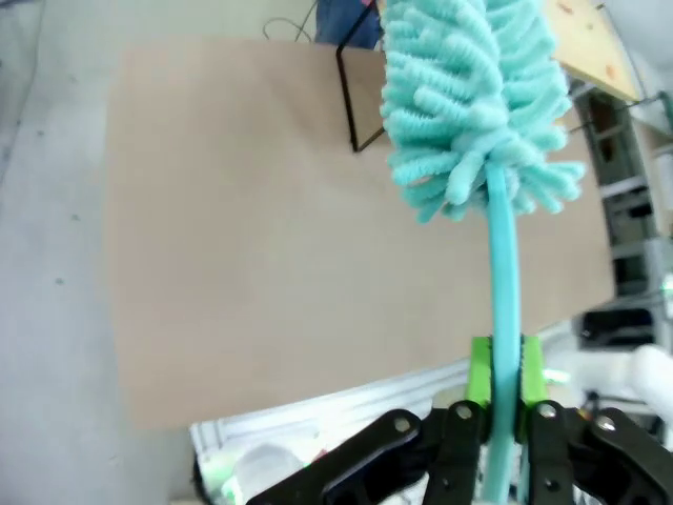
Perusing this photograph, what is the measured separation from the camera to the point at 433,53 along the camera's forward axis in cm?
14.2

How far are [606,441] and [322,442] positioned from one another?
29.70 inches

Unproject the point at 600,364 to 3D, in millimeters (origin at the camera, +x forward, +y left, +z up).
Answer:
(758, -623, -224)

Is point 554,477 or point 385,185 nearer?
point 554,477

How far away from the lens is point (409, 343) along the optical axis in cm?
67.0

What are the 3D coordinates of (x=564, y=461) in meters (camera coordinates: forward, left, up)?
(0.077, -0.056, -0.048)

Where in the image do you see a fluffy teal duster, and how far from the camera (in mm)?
[468, 95], 138 mm

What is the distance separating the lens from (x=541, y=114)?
0.453ft

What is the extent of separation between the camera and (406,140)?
152mm

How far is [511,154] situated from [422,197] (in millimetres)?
42

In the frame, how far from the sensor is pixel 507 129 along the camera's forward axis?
135 millimetres

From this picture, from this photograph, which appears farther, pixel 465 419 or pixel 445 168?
pixel 445 168

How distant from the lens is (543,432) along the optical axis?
8.7 cm

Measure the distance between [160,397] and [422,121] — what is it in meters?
0.489

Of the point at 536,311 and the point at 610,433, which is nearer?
the point at 610,433

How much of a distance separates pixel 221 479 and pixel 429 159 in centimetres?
69.3

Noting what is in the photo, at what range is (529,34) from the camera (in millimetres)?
137

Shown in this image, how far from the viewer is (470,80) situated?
13.5 centimetres
